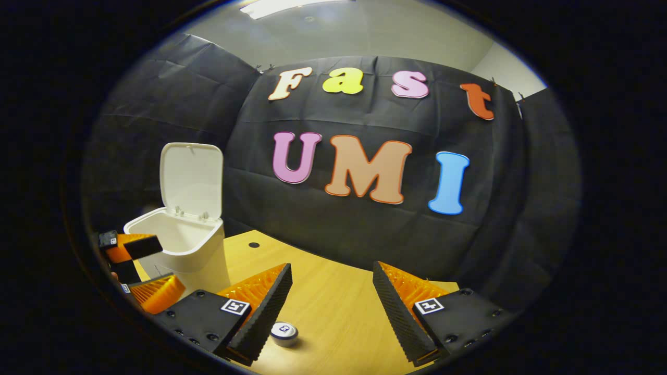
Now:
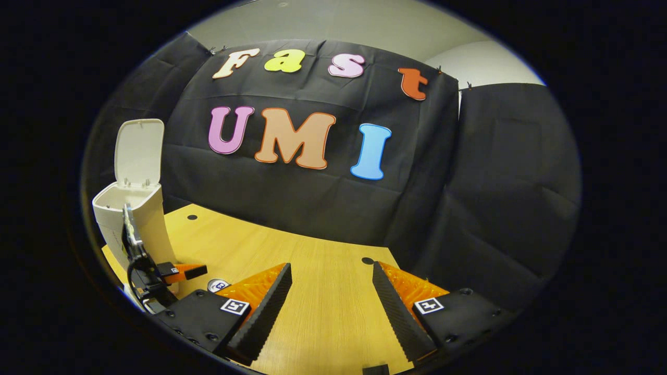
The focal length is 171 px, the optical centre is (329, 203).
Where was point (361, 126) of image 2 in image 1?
[438, 154]
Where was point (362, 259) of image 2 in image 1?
hidden
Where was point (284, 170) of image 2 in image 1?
[356, 203]
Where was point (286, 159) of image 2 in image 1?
[360, 193]
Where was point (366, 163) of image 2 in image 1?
[444, 197]
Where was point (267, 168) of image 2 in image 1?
[338, 201]
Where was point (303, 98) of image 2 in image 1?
[372, 124]
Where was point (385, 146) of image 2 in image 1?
[464, 176]
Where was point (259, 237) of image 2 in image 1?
[327, 274]
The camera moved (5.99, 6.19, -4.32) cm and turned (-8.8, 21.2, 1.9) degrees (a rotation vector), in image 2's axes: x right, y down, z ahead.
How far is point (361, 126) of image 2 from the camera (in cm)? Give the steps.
In image 1: (438, 154)
Lens distortion: too large to triangulate
Depth by eye ≈ 69.5 cm
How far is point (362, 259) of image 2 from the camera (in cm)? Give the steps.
In image 1: hidden, so can't triangulate
Depth by eye ≈ 65.4 cm
